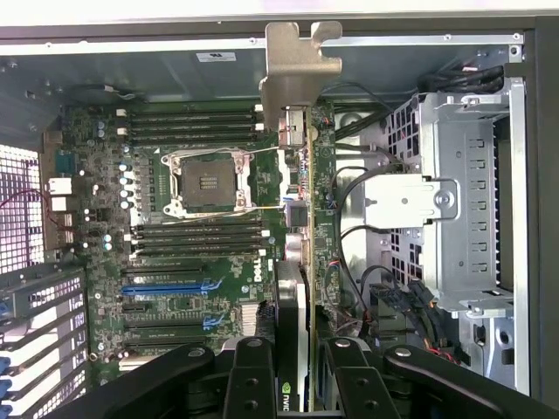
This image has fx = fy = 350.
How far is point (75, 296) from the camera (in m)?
0.36
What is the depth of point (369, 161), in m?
0.40
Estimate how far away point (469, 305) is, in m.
0.27
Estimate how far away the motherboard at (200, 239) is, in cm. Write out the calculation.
Physical size ≈ 29.1 cm
Opposite edges: (72, 245), (333, 234)
Size in pixels = √((333 - 72)² + (245 - 234)²) = 261 px
Depth = focal length × physical size / size in pixels = 350 × 29.1 / 261 = 39.0 cm
